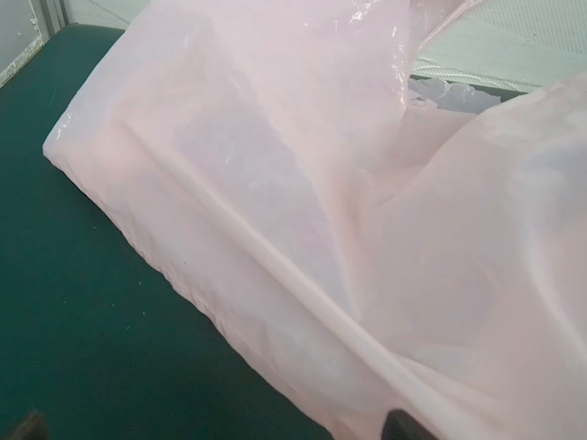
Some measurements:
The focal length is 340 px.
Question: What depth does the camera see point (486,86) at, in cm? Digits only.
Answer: 40.0

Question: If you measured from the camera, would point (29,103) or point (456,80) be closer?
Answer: point (29,103)

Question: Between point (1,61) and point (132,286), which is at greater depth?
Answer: point (1,61)

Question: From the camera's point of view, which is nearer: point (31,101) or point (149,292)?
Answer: point (149,292)

